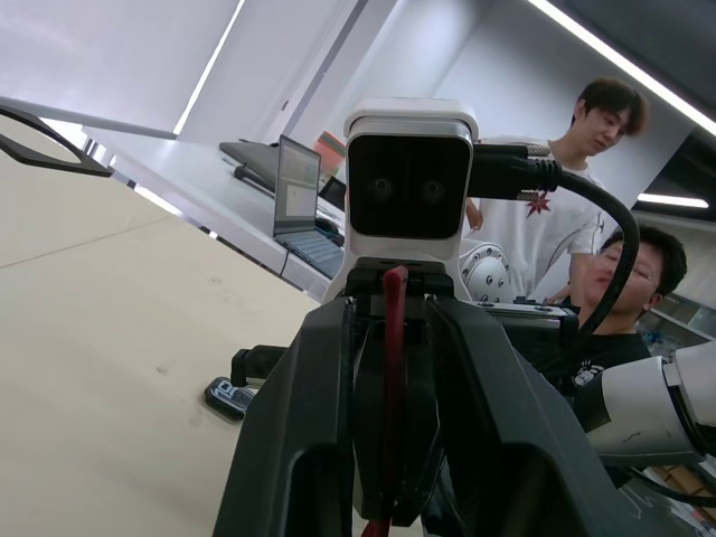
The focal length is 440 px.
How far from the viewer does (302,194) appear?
1133mm

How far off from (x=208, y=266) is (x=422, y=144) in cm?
49.3

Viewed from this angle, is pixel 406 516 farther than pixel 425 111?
No

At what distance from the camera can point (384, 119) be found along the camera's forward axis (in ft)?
0.504

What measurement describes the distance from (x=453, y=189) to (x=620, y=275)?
0.296 feet

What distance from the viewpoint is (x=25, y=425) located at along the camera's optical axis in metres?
0.248

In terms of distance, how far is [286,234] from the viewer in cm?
104.0

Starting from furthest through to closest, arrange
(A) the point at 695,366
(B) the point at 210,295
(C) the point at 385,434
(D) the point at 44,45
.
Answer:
1. (D) the point at 44,45
2. (B) the point at 210,295
3. (A) the point at 695,366
4. (C) the point at 385,434

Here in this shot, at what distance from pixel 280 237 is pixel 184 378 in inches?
25.98

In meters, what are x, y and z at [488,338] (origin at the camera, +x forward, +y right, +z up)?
(0.074, 0.022, -0.012)

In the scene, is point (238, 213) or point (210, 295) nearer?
point (210, 295)

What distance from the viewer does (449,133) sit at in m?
0.153

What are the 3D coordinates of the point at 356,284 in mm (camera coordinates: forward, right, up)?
(161, -1, -6)

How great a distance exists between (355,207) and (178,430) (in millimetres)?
232

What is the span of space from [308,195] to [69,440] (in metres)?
0.963

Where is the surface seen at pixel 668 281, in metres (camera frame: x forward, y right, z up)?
(0.962, 0.684, -0.029)

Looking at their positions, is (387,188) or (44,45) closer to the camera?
(387,188)

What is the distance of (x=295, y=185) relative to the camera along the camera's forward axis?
1089 millimetres

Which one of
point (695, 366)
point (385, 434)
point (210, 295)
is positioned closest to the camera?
point (385, 434)

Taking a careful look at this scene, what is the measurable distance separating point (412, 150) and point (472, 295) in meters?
0.148

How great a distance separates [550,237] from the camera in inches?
49.61

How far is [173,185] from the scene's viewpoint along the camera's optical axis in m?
0.950

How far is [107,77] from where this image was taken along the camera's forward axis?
3.499 ft
